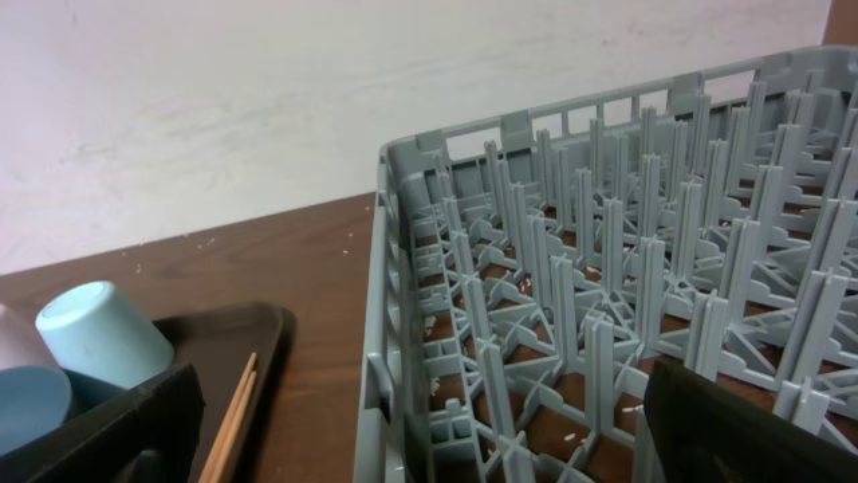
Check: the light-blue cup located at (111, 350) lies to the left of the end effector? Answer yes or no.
Yes.
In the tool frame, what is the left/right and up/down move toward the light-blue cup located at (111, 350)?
250mm to the left, 151mm down.
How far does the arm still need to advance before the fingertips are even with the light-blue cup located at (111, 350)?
201mm.
